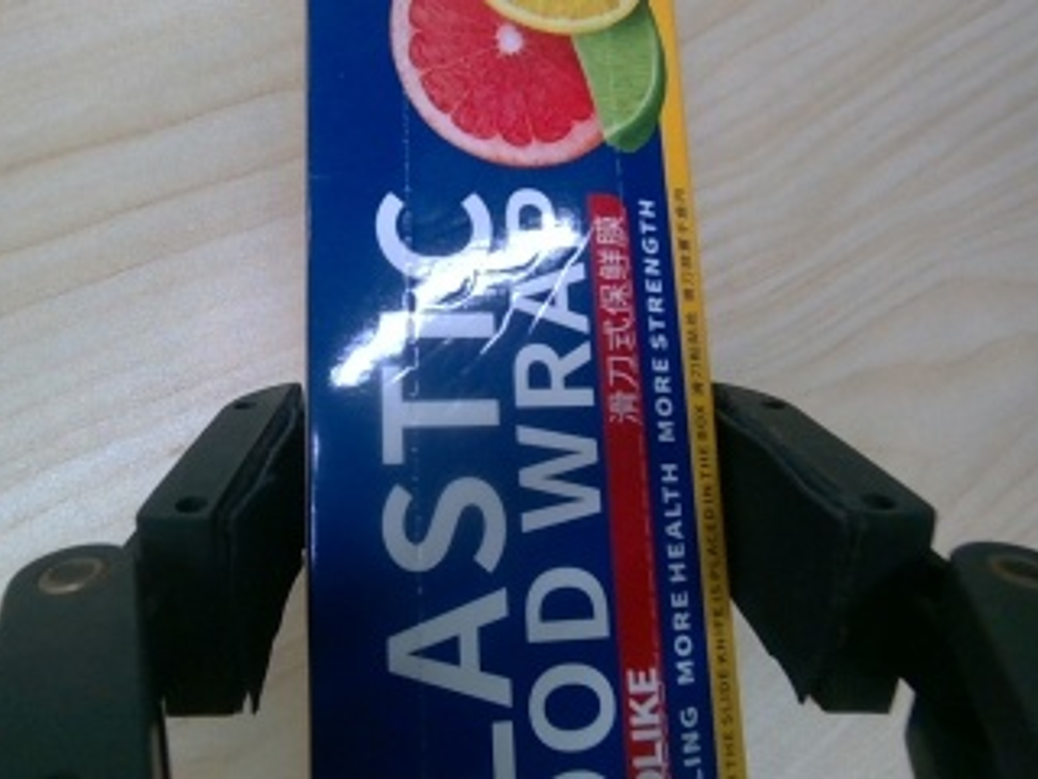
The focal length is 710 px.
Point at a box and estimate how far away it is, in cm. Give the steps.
Pixel: (523, 602)
Edge pixels: (309, 389), (708, 389)
Apparent span = 708 - 309 = 399 px
Actual span ≈ 4.3 cm
Depth = focal length × actual span / apparent span = 710 × 4.3 / 399 = 7.7 cm
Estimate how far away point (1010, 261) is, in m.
0.169
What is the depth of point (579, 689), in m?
0.070
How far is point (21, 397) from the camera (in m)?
0.124
